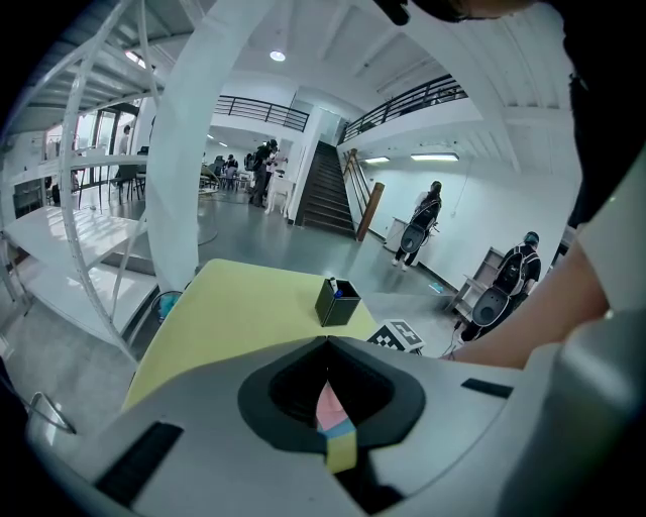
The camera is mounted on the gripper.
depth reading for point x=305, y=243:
205 centimeters
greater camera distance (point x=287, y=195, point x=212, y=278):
point x=287, y=195
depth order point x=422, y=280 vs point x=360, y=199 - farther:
point x=360, y=199
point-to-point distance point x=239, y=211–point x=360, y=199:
262 centimeters
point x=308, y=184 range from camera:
242 centimeters
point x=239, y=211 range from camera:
242 centimeters
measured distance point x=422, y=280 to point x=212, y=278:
274 centimeters
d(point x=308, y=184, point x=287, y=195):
58 centimeters
